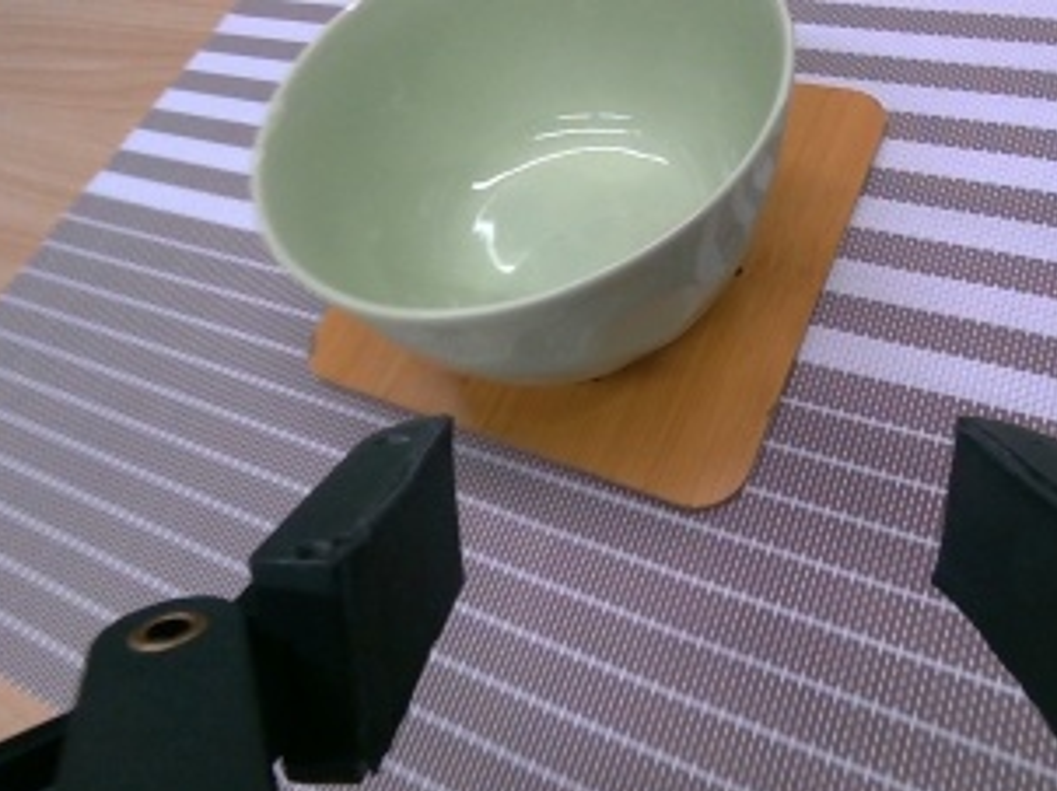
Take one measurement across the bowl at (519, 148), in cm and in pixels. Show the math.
Real span ≈ 11.3 cm
Edge pixels: (253, 190), (764, 190)
Span in the image = 764 - 253 = 511 px
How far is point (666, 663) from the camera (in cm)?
17.1
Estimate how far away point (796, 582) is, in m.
0.172
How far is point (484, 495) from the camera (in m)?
0.198
